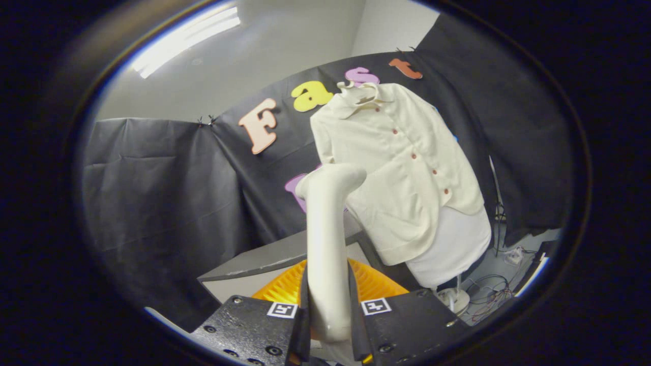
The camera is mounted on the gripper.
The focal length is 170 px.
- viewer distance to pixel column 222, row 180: 29.0 in
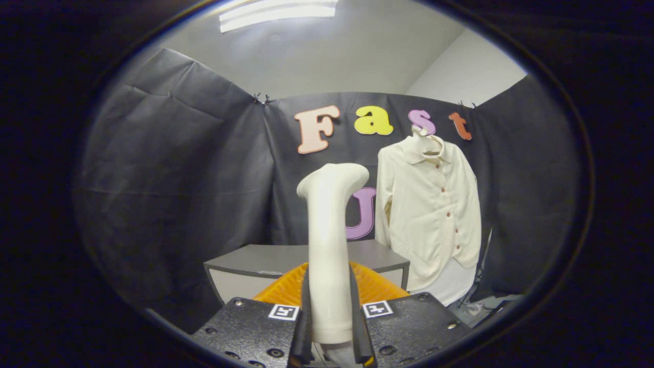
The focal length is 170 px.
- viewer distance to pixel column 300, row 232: 32.7 in
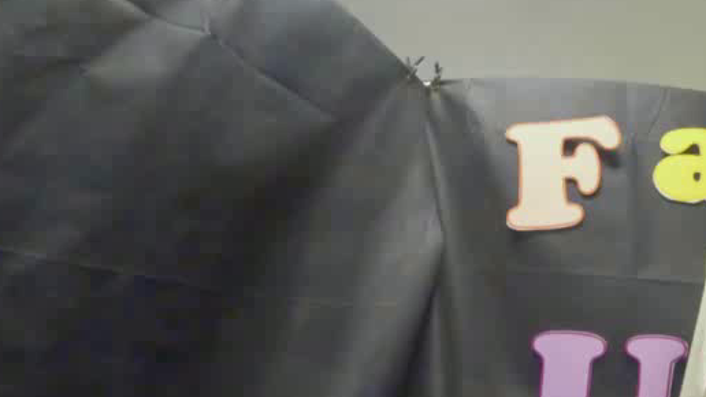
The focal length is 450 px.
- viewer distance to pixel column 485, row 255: 36.1 in
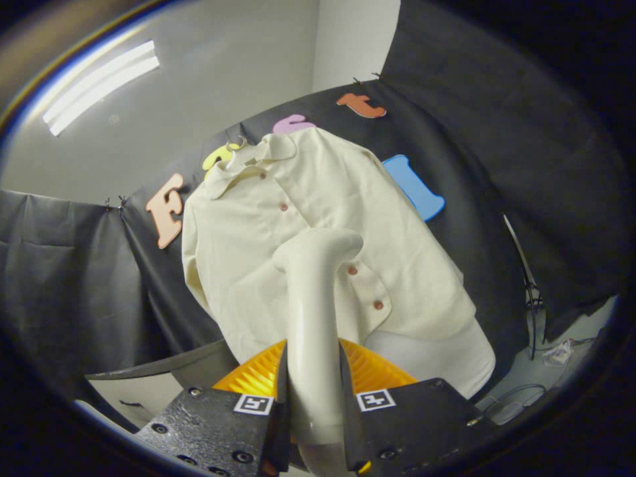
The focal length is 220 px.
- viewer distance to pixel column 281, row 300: 12.9 in
